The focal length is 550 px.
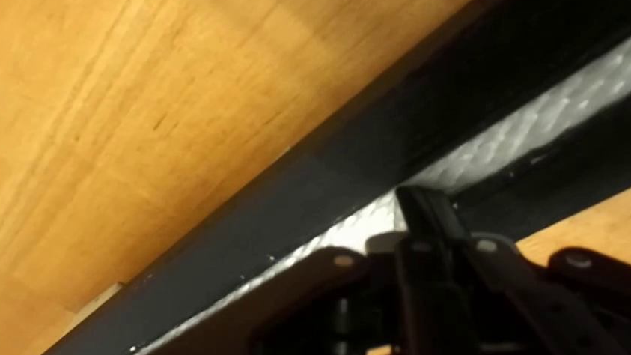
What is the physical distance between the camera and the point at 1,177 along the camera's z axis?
0.300 meters

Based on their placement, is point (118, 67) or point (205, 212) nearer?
point (118, 67)

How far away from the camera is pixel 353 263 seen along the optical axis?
119 mm

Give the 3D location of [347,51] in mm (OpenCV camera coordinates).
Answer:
(12, -47, 205)

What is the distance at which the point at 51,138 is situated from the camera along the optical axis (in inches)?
10.67

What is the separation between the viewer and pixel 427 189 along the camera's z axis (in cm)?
16.6

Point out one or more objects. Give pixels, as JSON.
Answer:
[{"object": "rope", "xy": [534, 124]}]

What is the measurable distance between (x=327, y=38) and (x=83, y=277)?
23.9 cm

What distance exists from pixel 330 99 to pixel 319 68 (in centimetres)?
1.4

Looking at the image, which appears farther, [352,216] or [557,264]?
[352,216]

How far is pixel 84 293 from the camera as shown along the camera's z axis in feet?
1.191

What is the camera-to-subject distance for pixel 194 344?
0.311ft

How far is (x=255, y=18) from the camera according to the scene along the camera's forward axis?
20.4 cm

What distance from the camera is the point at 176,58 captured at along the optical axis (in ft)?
0.734

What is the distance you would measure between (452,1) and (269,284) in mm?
121

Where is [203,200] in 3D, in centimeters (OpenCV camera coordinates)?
(-5.6, 1.1, 27.8)

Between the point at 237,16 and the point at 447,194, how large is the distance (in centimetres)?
10.3

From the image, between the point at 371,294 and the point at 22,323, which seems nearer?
the point at 371,294
